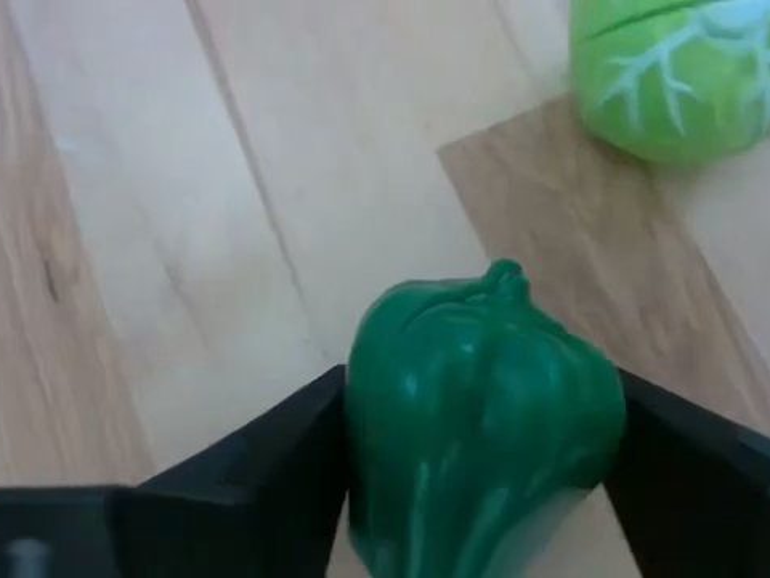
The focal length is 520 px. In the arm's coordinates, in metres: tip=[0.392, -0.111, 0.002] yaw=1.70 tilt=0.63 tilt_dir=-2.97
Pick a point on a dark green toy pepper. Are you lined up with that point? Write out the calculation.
Dark green toy pepper: pixel (478, 419)
Spot straight below the gripper: (466, 385)
Gap right in the picture: about 0.000 m
Gap up in the picture: about -0.009 m
Picture right, in the arm's axes = (cos(yaw), sin(yaw)) = (cos(1.70), sin(1.70)) = (-0.129, 0.992)
Picture up, in the arm's axes = (-sin(yaw), cos(yaw)) = (-0.992, -0.129)
Move = gap right * picture right + gap up * picture up = 0.000 * (-0.129, 0.992) + (-0.009) * (-0.992, -0.129) = (0.009, 0.001) m
Target = tip + move = (0.392, -0.111) + (0.009, 0.001) = (0.401, -0.110) m
Length of the move = sqrt(0.009^2 + 0.001^2) = 0.009 m
Lined up (within 0.02 m)? 0.009 < 0.02, so yes
